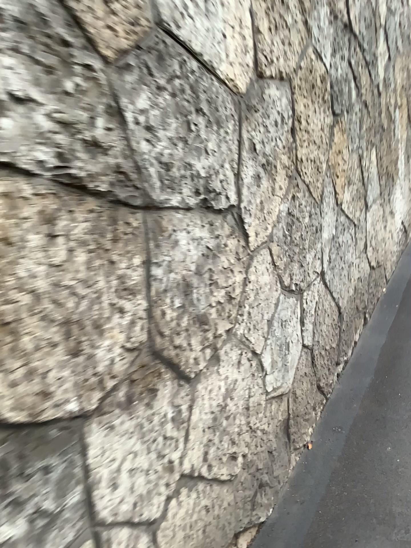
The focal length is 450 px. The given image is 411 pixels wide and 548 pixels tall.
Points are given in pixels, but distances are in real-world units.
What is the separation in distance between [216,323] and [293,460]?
3.05 ft

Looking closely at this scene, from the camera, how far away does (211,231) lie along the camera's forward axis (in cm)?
126

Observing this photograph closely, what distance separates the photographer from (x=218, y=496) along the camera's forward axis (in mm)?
1333

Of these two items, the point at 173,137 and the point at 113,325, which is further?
the point at 173,137

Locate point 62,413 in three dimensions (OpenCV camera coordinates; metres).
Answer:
(-0.25, 0.26, 0.81)

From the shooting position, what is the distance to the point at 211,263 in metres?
1.26

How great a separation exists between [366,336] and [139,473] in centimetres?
218

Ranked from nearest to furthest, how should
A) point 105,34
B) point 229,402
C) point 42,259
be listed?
point 42,259, point 105,34, point 229,402

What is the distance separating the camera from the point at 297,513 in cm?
165

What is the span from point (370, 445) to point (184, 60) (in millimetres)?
1690

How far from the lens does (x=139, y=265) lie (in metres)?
0.99

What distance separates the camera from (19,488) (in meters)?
0.74

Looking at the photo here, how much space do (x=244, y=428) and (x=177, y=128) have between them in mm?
947

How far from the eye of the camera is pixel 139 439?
101cm

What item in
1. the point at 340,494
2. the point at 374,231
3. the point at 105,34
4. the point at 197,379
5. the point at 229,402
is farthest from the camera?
the point at 374,231

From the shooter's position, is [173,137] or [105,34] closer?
[105,34]

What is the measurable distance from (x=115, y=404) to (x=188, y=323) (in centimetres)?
30

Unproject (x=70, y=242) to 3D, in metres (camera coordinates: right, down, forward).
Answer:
(-0.24, -0.05, 0.82)

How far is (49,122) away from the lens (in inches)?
30.2

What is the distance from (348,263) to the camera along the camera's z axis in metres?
2.50

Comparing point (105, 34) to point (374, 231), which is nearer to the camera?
point (105, 34)

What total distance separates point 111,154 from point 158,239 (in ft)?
0.75

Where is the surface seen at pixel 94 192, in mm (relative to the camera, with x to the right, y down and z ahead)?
(-210, -144, 868)
